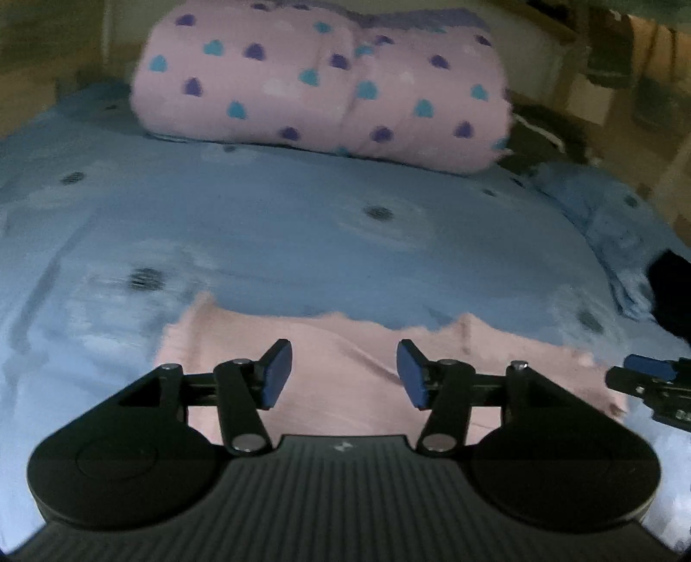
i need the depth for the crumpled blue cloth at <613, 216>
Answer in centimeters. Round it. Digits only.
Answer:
61
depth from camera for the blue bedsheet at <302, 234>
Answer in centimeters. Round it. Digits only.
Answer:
44
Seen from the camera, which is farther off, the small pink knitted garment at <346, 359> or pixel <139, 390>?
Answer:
small pink knitted garment at <346, 359>
